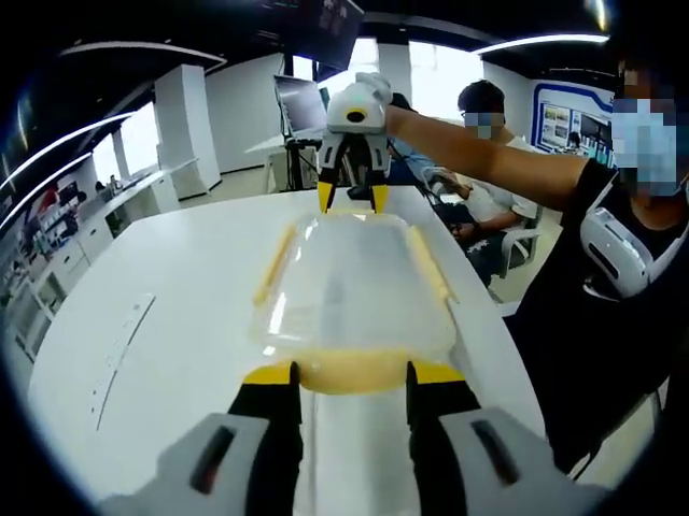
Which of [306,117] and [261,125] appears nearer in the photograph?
[306,117]

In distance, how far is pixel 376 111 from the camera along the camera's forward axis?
0.796 feet

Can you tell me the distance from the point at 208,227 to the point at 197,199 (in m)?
3.553

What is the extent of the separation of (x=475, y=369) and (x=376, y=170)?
273mm

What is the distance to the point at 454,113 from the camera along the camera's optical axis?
12.614 ft

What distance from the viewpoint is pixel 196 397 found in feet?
0.579

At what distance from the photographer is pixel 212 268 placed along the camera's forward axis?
37.1 cm

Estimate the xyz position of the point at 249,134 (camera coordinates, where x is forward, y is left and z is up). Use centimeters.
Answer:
(378.0, 203.7, 246.9)

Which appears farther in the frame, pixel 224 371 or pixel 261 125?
pixel 261 125

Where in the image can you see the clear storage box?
[353, 285]

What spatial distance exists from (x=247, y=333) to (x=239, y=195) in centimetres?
322.0

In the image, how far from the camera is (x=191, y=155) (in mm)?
2867

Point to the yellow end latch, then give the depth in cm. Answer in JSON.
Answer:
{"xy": [351, 369], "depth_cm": 10.6}

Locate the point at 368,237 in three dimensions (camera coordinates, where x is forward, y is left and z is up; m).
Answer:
(0.258, -0.021, 0.023)

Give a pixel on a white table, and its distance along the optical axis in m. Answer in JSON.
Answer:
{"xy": [162, 321], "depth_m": 0.262}

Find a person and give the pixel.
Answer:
[631,215]

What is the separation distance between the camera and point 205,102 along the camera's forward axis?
2812mm

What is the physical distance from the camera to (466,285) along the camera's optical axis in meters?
0.307

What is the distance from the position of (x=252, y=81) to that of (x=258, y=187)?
97.44 inches

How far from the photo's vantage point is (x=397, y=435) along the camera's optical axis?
0.155 meters

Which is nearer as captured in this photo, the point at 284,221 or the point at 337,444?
the point at 337,444

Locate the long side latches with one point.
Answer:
[272, 263]
